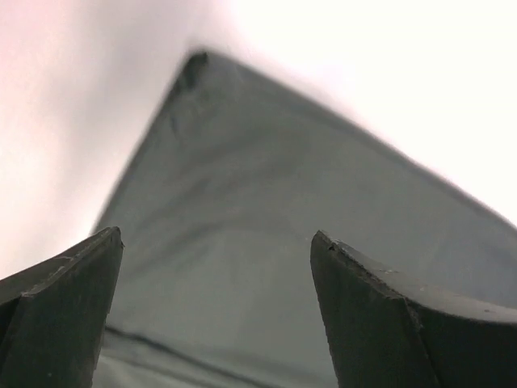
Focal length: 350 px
(1) distance gripper fingertips→the grey cloth at (255, 171)? Use metres.
Solution: 0.104 m
